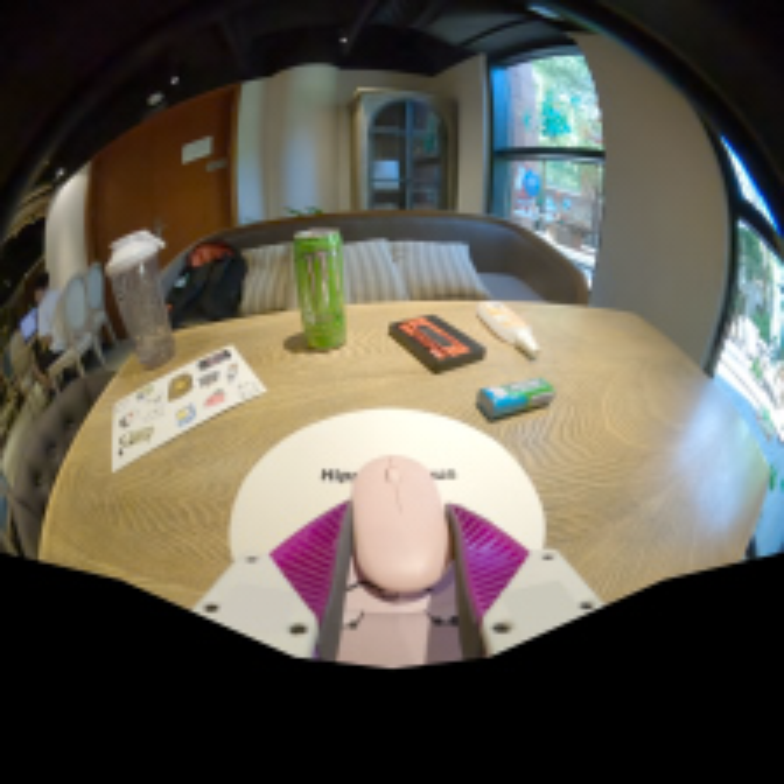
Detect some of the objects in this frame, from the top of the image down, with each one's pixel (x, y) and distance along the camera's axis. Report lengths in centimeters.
- glass door cabinet: [404, 159]; 201.0 cm
- green drink can: [316, 250]; 31.2 cm
- gray sofa: [512, 264]; 136.2 cm
- striped pillow: [432, 271]; 112.4 cm
- striped pillow: [372, 278]; 107.5 cm
- striped pillow: [271, 285]; 110.9 cm
- black backpack: [211, 292]; 98.6 cm
- white glue bottle: [498, 316]; 44.7 cm
- black red cassette box: [432, 341]; 38.2 cm
- blue green gum pack: [502, 400]; 28.2 cm
- sticker sheet: [162, 411]; 28.7 cm
- white round placemat: [302, 477]; 22.7 cm

